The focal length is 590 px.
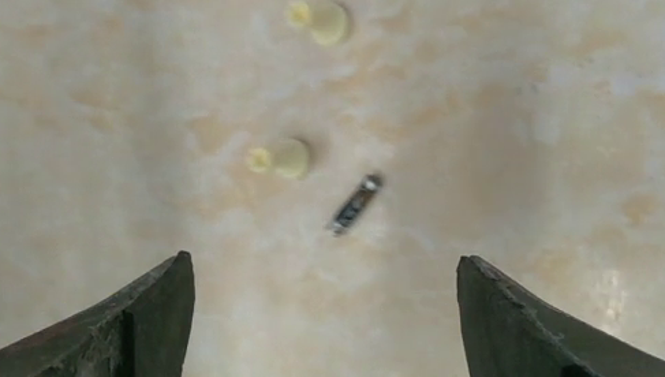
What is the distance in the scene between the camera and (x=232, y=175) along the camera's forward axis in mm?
389

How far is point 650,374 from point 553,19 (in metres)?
0.237

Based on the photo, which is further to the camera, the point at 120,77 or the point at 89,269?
the point at 89,269

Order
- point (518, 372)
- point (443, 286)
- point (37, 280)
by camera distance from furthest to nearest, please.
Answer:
1. point (37, 280)
2. point (443, 286)
3. point (518, 372)

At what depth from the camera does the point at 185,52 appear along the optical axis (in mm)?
403

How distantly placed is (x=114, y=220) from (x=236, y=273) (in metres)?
0.124

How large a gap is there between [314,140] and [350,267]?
7.8 centimetres

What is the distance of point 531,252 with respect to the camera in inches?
11.53

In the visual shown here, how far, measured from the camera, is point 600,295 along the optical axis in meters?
0.278

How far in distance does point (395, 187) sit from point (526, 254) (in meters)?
0.079

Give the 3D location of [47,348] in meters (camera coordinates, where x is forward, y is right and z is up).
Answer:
(0.088, -0.043, -0.024)

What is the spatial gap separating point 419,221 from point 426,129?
5.1 cm

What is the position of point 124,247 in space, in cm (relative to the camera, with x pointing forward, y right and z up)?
(44.8, -15.7, -4.5)

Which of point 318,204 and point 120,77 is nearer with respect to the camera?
point 318,204

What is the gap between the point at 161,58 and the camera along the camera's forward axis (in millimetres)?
415

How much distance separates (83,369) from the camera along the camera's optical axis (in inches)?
3.28

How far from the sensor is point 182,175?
41.2cm

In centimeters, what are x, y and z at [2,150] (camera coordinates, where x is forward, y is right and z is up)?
(52.3, -29.2, 3.3)

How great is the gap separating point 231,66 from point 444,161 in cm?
15.7

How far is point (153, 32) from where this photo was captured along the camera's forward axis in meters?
0.417

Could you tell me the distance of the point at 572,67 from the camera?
0.909 feet

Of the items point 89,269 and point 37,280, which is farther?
point 37,280

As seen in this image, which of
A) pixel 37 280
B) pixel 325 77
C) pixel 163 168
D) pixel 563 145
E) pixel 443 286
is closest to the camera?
pixel 563 145
